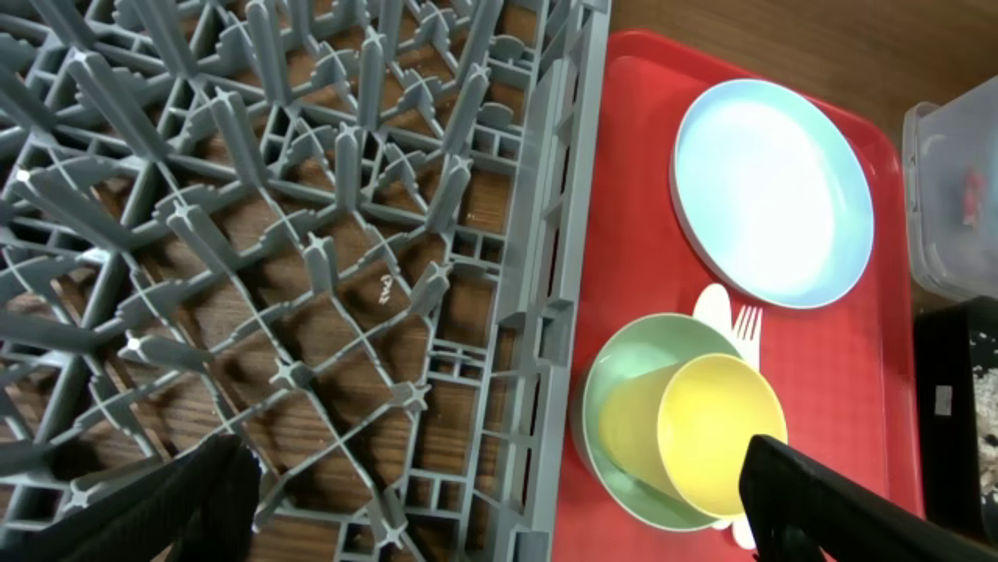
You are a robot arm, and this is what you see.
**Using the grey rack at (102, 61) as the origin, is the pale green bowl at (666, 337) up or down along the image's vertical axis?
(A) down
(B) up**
A

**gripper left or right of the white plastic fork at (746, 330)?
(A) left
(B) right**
A

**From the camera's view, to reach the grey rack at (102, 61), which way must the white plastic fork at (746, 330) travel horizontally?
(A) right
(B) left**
B

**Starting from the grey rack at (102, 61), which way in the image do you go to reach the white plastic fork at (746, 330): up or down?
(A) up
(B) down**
B

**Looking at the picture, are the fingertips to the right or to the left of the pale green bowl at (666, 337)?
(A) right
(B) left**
B

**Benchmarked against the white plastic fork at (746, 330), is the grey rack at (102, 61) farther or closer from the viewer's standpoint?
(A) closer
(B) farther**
A

